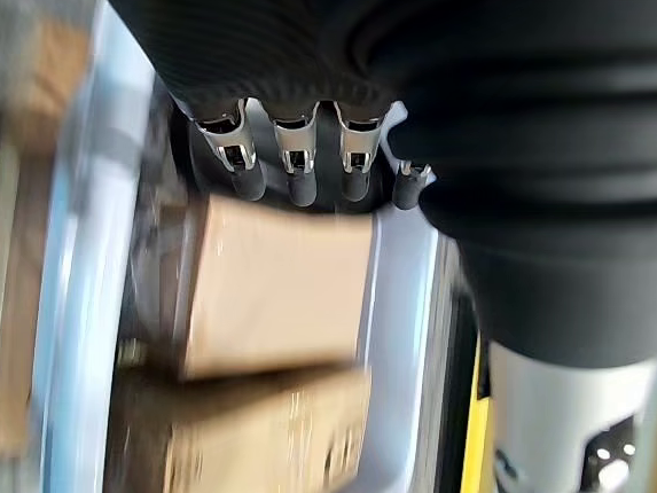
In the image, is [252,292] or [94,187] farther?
[252,292]

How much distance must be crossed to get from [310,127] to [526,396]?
122mm

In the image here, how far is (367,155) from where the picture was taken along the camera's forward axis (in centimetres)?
16.3

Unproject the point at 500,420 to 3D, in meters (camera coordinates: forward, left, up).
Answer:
(0.070, -0.034, -0.035)

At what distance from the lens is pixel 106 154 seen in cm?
18.6

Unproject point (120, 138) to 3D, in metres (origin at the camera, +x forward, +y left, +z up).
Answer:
(0.190, 0.107, 0.056)

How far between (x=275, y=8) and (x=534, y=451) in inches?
3.58

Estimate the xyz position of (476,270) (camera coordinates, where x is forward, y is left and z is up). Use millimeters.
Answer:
(64, -26, -4)

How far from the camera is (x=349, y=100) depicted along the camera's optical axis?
9.8 centimetres

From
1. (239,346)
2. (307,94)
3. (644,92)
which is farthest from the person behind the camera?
(239,346)

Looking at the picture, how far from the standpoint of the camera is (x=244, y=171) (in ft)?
0.519

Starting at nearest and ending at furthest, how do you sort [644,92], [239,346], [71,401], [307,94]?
[644,92]
[307,94]
[71,401]
[239,346]

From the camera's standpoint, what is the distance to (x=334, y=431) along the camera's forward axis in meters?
0.364

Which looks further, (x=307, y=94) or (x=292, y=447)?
(x=292, y=447)

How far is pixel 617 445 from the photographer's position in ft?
0.195

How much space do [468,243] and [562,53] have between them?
0.093 ft

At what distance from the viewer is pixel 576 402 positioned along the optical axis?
0.191 ft

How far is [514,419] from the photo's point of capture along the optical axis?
0.217 feet

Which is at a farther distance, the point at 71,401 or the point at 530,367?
the point at 71,401

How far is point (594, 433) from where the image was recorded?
0.194 ft

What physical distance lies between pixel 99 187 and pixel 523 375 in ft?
0.661

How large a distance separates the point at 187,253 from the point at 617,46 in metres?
0.280

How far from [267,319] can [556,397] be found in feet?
0.949
